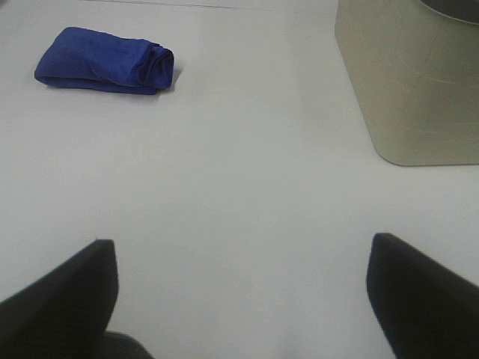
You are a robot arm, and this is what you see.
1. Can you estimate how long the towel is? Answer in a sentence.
I'd guess 7.1 inches.
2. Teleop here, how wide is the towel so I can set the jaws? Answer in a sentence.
That'd be about 3.2 inches.
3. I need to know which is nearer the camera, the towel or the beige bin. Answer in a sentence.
That would be the beige bin.
